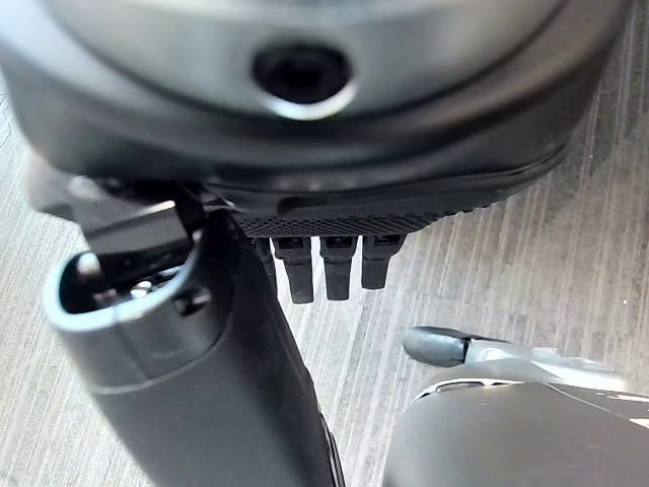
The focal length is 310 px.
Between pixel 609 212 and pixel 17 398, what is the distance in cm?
131.8

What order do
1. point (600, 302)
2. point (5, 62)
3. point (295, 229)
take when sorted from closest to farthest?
point (5, 62)
point (295, 229)
point (600, 302)

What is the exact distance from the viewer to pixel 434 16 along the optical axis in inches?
1.58

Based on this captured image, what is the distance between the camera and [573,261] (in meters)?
0.529

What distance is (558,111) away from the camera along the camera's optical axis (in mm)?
51

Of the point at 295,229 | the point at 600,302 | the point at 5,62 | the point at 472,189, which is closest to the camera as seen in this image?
the point at 5,62

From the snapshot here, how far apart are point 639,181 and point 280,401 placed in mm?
723

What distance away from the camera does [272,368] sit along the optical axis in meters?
0.070

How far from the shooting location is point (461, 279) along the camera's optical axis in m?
0.573

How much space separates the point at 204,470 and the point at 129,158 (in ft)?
0.213

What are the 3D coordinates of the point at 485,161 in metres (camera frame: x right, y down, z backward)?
(0.030, -0.017, -0.056)

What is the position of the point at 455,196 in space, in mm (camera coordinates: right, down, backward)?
(28, -12, -65)

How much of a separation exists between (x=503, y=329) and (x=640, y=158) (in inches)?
14.75

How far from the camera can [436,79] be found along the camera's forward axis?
4.5 centimetres

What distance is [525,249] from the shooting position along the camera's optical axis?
0.551 m

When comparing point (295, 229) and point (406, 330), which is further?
point (406, 330)

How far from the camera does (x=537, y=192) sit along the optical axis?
1.827 ft

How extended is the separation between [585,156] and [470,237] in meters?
0.241

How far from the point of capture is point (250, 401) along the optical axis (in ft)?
0.213

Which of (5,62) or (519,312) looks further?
(519,312)

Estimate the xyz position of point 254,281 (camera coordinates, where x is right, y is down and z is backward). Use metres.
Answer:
(-0.016, 0.006, -0.069)
